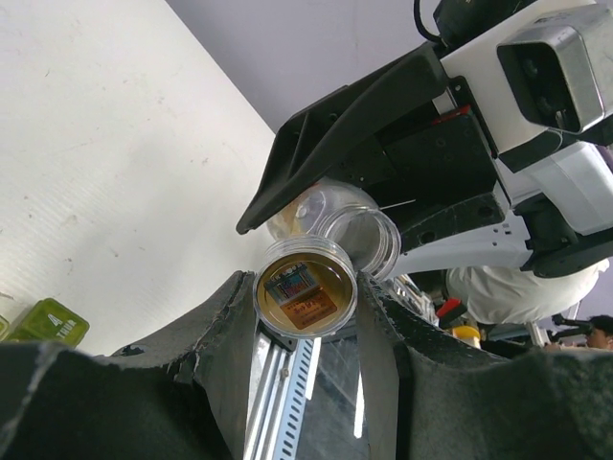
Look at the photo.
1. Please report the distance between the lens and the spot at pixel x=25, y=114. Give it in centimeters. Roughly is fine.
34cm
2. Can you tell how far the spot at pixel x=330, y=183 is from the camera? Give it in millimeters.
195mm
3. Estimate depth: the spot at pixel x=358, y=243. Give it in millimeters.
171mm
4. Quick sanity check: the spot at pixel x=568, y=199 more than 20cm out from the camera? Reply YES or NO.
YES
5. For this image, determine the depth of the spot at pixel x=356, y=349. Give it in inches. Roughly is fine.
3in
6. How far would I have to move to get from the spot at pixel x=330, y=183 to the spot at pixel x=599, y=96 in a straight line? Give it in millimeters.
115mm
